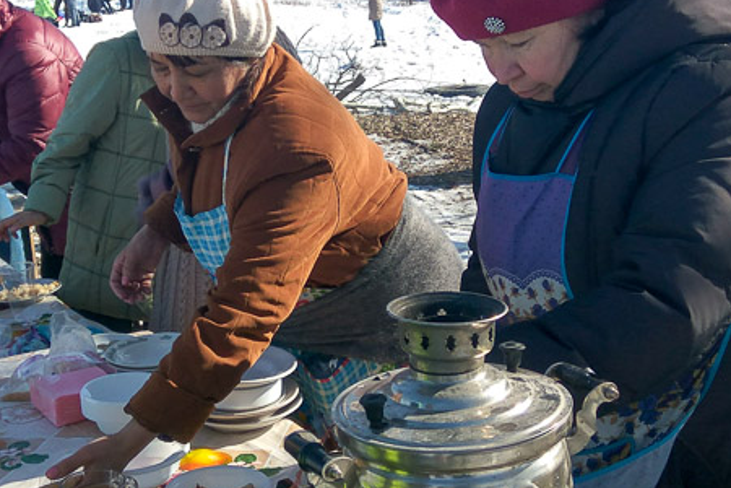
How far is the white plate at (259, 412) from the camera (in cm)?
231.2
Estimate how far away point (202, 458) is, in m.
2.094
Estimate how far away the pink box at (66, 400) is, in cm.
241.6
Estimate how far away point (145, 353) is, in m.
2.627
